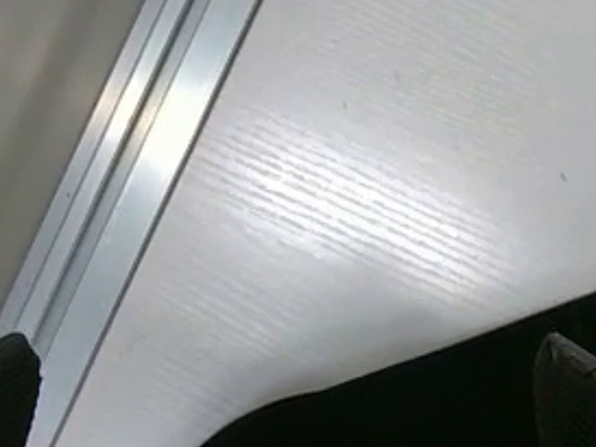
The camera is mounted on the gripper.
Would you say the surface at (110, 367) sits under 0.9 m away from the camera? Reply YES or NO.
YES

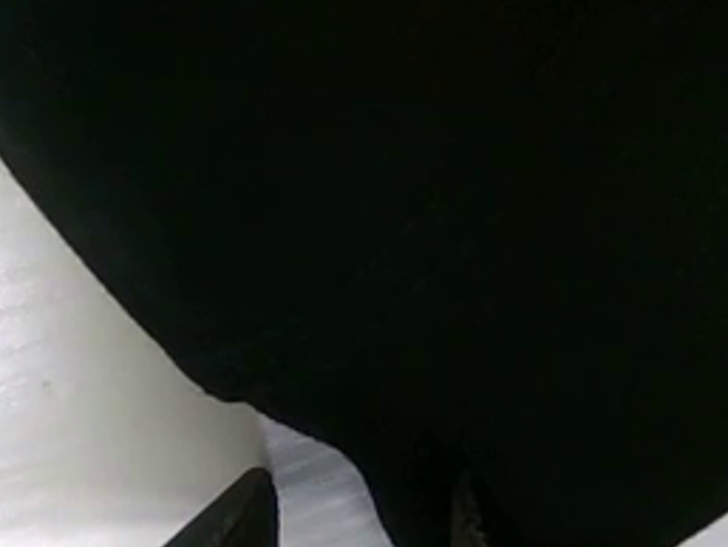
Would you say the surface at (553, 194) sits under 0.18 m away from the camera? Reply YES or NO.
YES

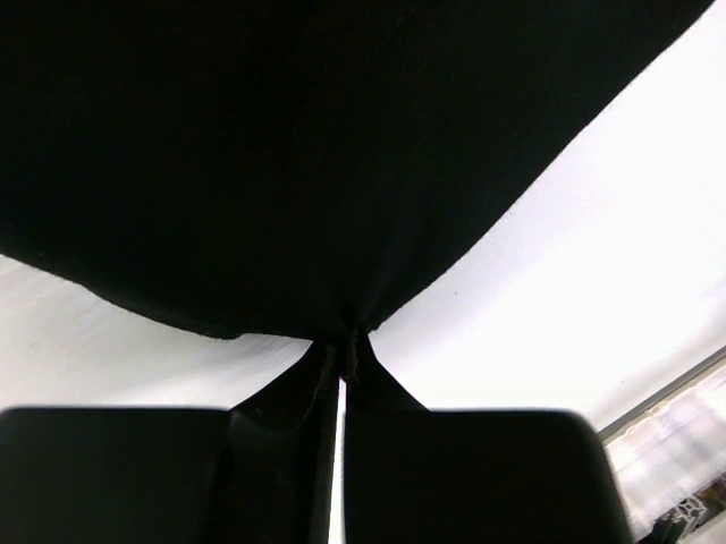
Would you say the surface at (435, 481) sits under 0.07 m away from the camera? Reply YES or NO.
YES

